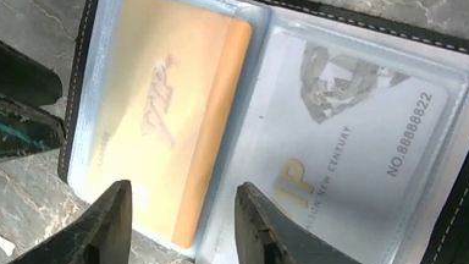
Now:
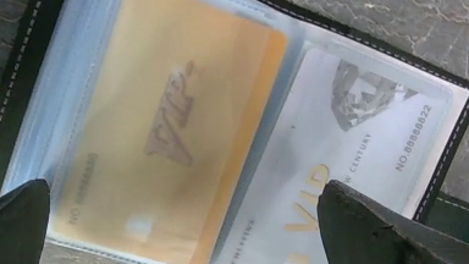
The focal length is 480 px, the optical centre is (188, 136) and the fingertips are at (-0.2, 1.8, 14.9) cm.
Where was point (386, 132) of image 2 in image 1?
[370, 126]
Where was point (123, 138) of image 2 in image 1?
[125, 121]
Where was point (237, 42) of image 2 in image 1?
[204, 34]
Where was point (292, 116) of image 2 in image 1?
[260, 106]
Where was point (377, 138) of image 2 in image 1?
[358, 133]
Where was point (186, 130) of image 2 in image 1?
[168, 115]
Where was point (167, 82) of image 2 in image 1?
[153, 74]
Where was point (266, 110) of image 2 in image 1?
[236, 99]
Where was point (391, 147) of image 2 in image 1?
[379, 145]
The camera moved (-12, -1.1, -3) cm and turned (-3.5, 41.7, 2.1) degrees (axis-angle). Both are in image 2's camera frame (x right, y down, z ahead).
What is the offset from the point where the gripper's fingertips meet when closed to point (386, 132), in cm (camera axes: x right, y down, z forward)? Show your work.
Match in image 1: (370, 126)
Lens distortion: small
With the camera's turn undone = (370, 126) rotated by (3.5, -41.7, -2.1) degrees = (3, 95)
Disparity in x = 3 − 386 = -383 px
Pixels from centre = 3 − 188 = -185 px
Depth = (focal length × move right − pixels from centre × move ahead) / disparity = (480 × (-12) − (-185) × (-3)) / (-383) = (-5760 − 555) / (-383) = -6315 / (-383) = 16.5 cm
Right of the camera = (x − centre x) × depth / focal length = (386 − 188) × 16.5 / 480 = 6.8 cm
Down from the camera = (y − centre y) × depth / focal length = (132 − 136) × 16.5 / 480 = -0.1 cm
From the fingertips = (right, down, depth) − fingertips = (6.8, -0.1, 16.5) − (-0.2, 1.8, 14.9) = (7.0, -1.9, 1.6) cm
If I closed now, would that point be between the fingertips? no
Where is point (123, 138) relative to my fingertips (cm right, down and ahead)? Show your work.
Match in image 1: (125, 121)
Lens distortion: small
With the camera's turn undone = (125, 121) rotated by (3.5, -41.7, -2.1) degrees = (-371, 87)
Disparity in x = -371 − 123 = -494 px
Pixels from centre = -371 − 188 = -559 px
Depth = (focal length × move right − pixels from centre × move ahead) / disparity = (480 × (-12) − (-559) × (-3)) / (-494) = (-5760 − 1677) / (-494) = -7437 / (-494) = 15.1 cm
Right of the camera = (x − centre x) × depth / focal length = (123 − 188) × 15.1 / 480 = -2.0 cm
Down from the camera = (y − centre y) × depth / focal length = (138 − 136) × 15.1 / 480 = 0.1 cm
From the fingertips = (right, down, depth) − fingertips = (-2.0, 0.1, 15.1) − (-0.2, 1.8, 14.9) = (-1.8, -1.7, 0.2) cm
If I closed now, would that point be between the fingertips? maybe
